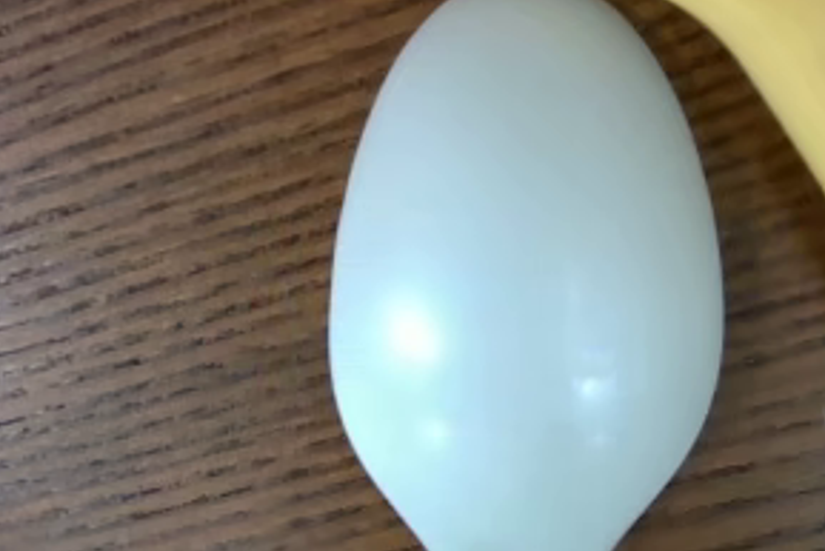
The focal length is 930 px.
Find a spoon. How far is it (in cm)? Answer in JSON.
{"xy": [529, 266], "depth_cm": 7.8}
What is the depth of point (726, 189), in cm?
8.5
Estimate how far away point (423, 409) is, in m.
0.081
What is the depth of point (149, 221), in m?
0.086
